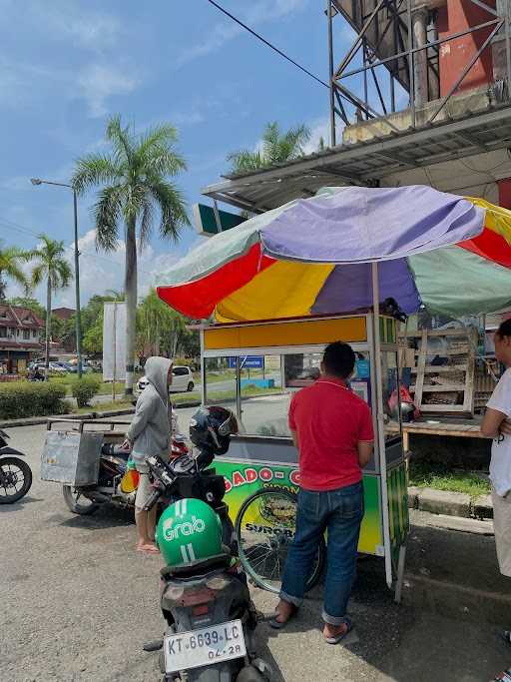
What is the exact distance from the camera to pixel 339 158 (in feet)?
19.6

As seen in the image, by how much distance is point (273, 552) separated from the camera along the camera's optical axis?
13.3ft

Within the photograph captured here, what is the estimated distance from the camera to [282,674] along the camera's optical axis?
9.19ft

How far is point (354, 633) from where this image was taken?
318cm

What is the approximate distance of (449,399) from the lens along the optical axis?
22.1 feet

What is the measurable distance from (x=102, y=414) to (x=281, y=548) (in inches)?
529

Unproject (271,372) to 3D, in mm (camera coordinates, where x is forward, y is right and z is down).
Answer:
(4344, 140, 271)

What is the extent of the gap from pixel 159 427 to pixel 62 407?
42.4ft

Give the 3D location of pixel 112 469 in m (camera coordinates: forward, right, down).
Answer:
(5.52, -1.54, 1.39)

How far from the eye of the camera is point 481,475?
6000 mm

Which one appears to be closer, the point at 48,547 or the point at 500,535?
the point at 500,535

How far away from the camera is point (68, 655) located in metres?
3.04

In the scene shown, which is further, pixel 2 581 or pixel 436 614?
pixel 2 581

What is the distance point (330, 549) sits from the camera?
3.09 m

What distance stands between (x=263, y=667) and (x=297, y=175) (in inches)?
213

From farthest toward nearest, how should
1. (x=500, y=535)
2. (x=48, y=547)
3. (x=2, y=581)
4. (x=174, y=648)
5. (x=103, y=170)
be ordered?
(x=103, y=170)
(x=48, y=547)
(x=2, y=581)
(x=500, y=535)
(x=174, y=648)

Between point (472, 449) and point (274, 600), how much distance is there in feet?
11.8

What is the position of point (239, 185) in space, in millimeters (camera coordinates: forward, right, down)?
(6566, -211, -1995)

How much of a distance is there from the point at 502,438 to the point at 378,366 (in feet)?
2.94

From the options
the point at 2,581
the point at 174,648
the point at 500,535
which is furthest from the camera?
the point at 2,581

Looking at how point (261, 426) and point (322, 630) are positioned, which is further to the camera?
point (261, 426)

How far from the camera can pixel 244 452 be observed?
4.17m

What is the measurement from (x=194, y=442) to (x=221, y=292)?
1456 mm
